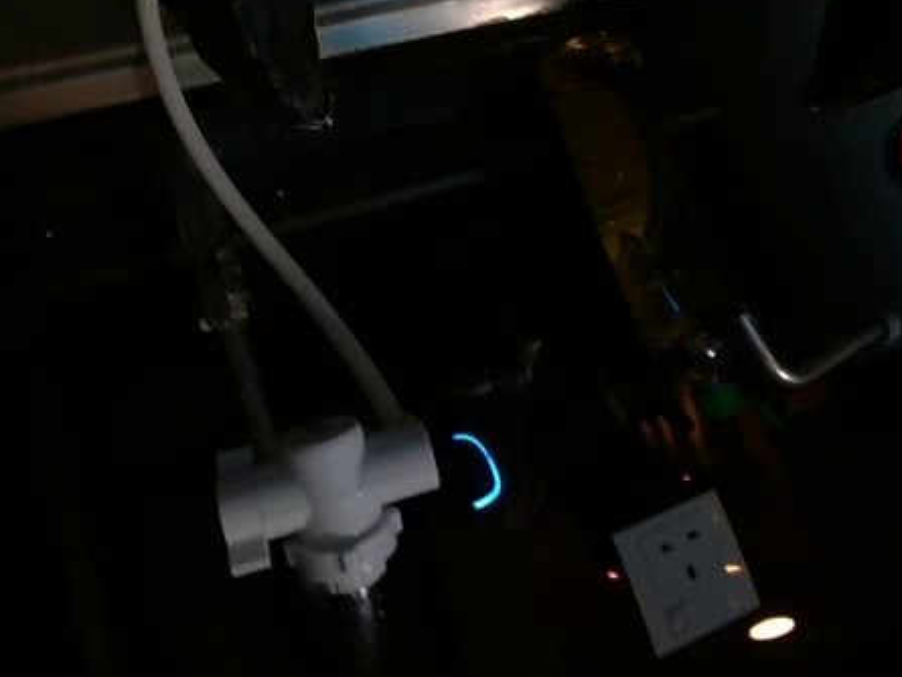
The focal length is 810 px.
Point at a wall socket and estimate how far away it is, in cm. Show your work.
Pixel: (684, 560)
Edges: (660, 513), (711, 632)
Size in pixels = sqrt((711 - 660)**2 + (632 - 513)**2) = 129 px
Physical size ~ 8.1 cm
Distance = focal length * physical size / size in pixels = 810 * 8.1 / 129 = 50.9 cm
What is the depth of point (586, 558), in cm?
52.3
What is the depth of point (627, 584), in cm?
52.1
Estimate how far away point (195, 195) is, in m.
0.446
